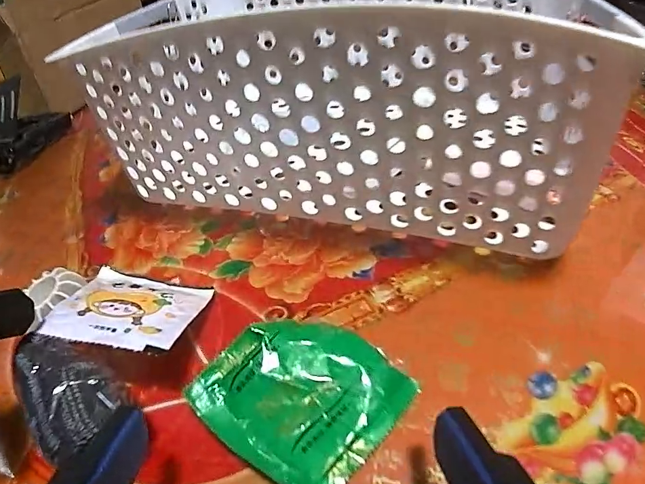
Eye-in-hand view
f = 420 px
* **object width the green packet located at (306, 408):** 2.7 inches
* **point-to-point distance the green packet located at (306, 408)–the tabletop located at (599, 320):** 5.8 inches
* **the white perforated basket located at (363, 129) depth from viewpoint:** 6.1 inches
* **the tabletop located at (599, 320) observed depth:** 6.3 inches
